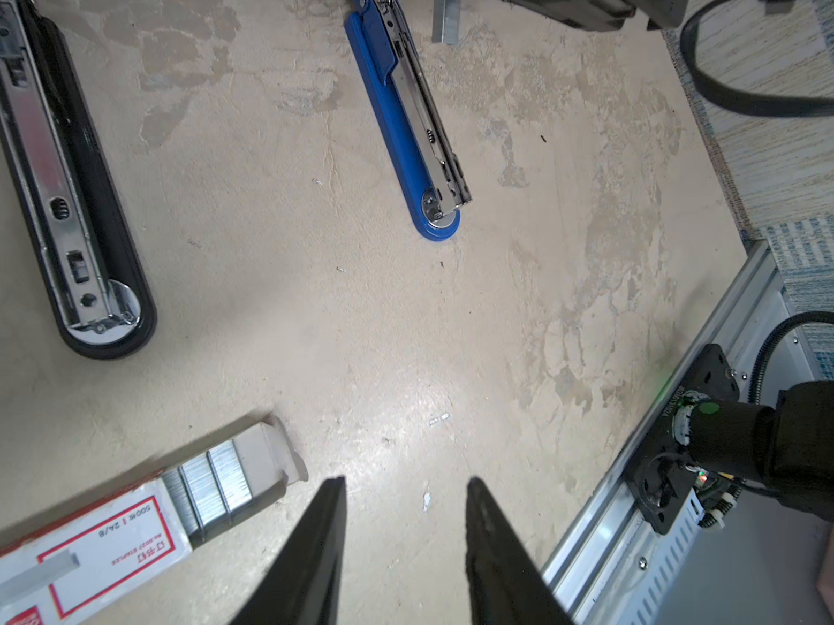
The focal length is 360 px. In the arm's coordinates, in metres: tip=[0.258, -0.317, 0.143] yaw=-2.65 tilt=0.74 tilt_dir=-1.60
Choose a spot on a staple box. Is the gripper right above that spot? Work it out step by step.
Staple box: at (76, 550)
Spot straight below the gripper: (306, 421)
Offset right in the picture ~ -0.097 m
Offset up in the picture ~ -0.041 m
Picture right, in the arm's axes = (cos(yaw), sin(yaw)) = (cos(-2.65), sin(-2.65)) = (-0.882, -0.472)
Picture up, in the arm's axes = (-sin(yaw), cos(yaw)) = (0.472, -0.882)
Move = offset right * picture right + offset up * picture up = -0.097 * (-0.882, -0.472) + (-0.041) * (0.472, -0.882) = (0.066, 0.082) m
Goal = tip + move = (0.258, -0.317) + (0.066, 0.082) = (0.324, -0.235) m
Distance to move = sqrt(0.066**2 + 0.082**2) = 0.105 m
Lined up (within 0.02 m)? 0.105 >= 0.02, so no
